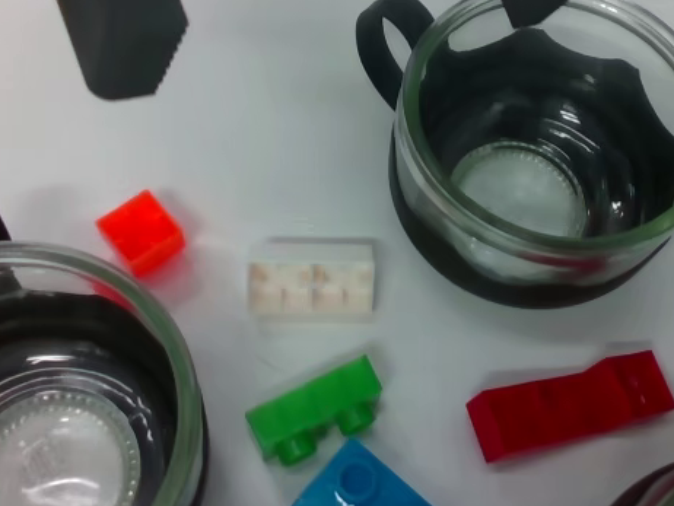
For this image, is the teacup at 555,161 less than 40 centimeters away from the camera? yes
For this image, is the spot at pixel 8,236 less than 55 centimeters away from the camera? yes
For this image, is the spot at pixel 601,247 less than 13 centimeters away from the camera? no
For this image, is the spot at pixel 97,330 less than 46 centimeters away from the camera? yes
For this image, is the spot at pixel 241,483 less than 50 centimeters away from the camera? yes
